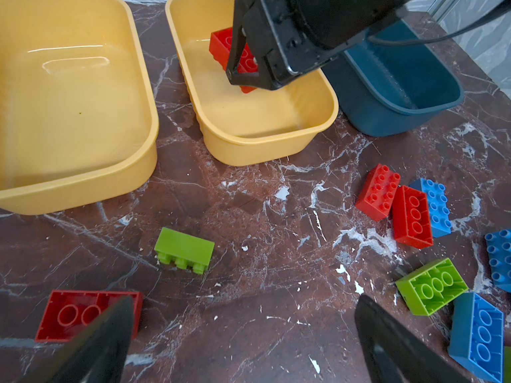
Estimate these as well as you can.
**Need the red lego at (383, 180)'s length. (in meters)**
0.064

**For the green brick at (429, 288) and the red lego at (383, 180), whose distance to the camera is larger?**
red lego

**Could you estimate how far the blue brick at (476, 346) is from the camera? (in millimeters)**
212

